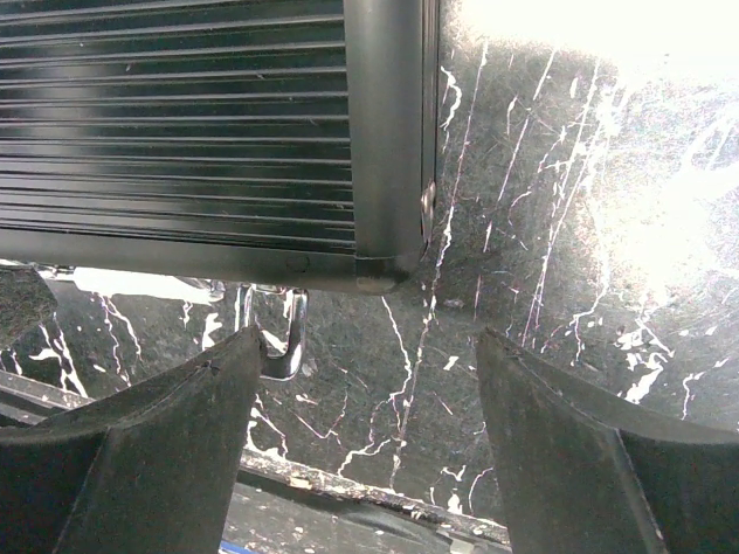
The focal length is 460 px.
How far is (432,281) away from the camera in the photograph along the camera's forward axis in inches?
7.25

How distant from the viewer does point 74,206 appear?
0.439 ft

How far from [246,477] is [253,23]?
0.846ft

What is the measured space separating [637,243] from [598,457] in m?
0.113

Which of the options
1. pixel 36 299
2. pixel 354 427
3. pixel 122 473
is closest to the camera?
pixel 122 473

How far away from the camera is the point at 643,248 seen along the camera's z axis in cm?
15.8

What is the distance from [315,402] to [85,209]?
0.137 metres

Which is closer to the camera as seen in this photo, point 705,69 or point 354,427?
point 705,69

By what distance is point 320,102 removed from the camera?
103 millimetres

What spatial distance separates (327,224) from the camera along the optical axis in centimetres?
11.5

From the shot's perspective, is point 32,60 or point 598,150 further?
point 598,150

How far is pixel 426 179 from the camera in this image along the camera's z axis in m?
0.127

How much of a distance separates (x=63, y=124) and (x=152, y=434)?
0.095 metres

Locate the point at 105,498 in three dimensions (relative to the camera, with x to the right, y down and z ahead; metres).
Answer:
(-0.037, 0.031, 0.063)

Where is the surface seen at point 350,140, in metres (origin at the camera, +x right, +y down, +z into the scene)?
(-0.004, -0.031, 0.104)

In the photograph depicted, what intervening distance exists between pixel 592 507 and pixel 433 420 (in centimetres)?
14.6

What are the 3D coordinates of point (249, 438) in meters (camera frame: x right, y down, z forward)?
(-0.066, 0.089, 0.252)

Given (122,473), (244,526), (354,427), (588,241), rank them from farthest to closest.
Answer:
1. (244,526)
2. (354,427)
3. (588,241)
4. (122,473)

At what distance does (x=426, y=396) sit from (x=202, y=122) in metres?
0.149

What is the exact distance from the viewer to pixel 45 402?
300 mm

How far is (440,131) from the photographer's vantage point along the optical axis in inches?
6.29

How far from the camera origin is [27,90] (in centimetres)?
12.2
